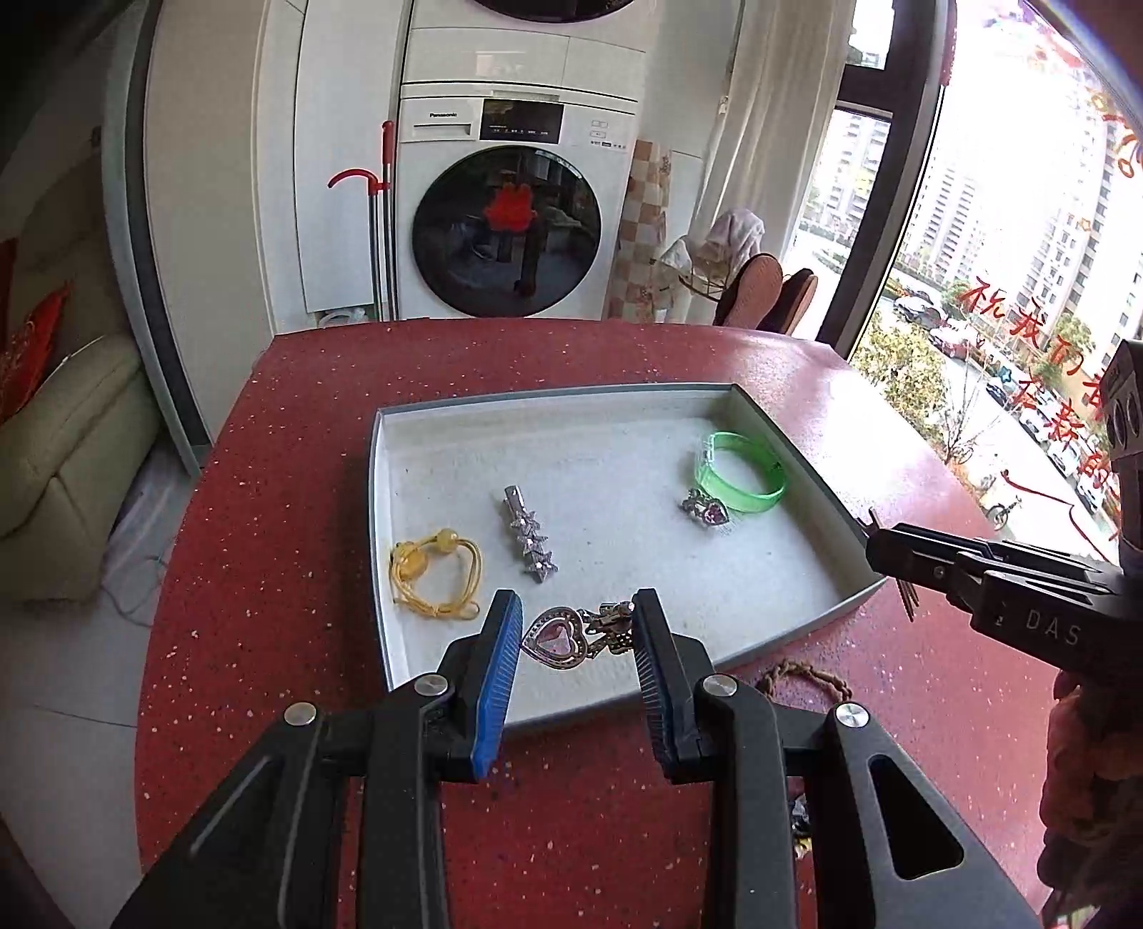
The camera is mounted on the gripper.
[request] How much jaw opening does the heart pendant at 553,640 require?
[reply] 18 mm
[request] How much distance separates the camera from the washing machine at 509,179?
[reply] 875 mm
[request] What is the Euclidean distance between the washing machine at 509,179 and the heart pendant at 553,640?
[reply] 1107 mm
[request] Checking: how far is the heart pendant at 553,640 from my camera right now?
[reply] 128 mm
